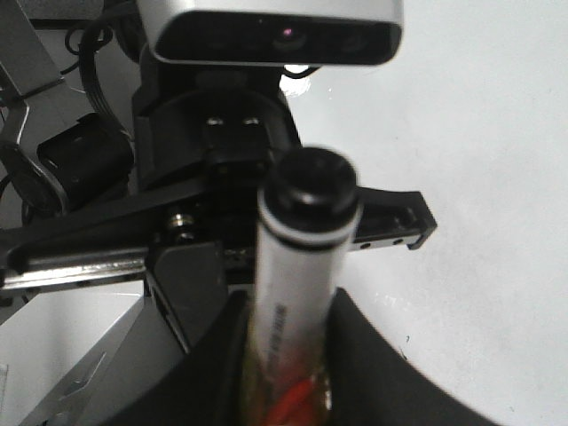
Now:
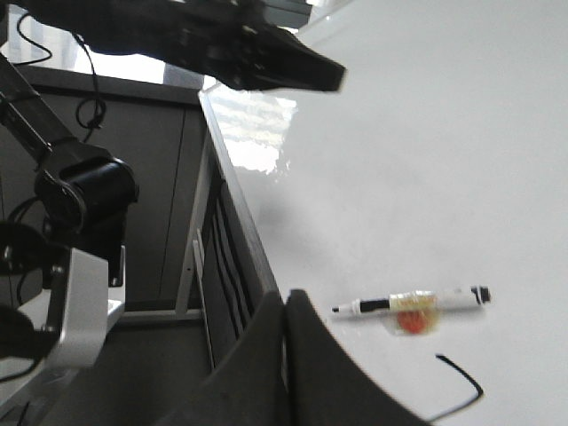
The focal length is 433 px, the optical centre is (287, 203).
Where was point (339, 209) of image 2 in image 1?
[417, 160]
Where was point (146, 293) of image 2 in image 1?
hidden
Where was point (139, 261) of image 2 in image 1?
hidden
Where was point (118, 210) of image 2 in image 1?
[120, 183]
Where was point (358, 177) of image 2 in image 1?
[442, 110]
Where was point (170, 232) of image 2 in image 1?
hidden
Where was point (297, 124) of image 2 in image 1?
hidden
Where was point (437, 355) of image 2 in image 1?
out of view
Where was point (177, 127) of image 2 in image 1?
hidden
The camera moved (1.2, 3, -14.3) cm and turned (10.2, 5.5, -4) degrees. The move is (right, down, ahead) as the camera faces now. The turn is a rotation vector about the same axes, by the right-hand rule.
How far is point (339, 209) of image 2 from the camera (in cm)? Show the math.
In image 1: (417, 160)
Lens distortion: small
Corrected for the turn = (417, 160) rotated by (-10.2, -5.5, 4) degrees = (373, 245)
Parallax in y = 245 - 209 = 36 px
Pixels from centre = 245 - 203 = 42 px
Depth = (focal length × move down - pixels from centre × move ahead) / parallax = (433 × 3 - 42 × (-14.3)) / 36 = (1299 - (-600.6)) / 36 = 1899.6 / 36 = 52.8 cm
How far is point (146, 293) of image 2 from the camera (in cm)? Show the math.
In image 1: hidden, so can't triangulate
Depth by eye ≈ 134.7 cm
